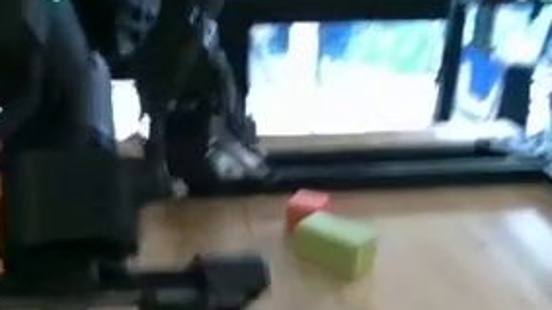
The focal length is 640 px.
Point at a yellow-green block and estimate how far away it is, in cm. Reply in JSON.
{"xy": [330, 242], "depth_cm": 51.5}
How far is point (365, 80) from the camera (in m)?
3.35
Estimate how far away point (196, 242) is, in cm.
57.0
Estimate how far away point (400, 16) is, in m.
0.94
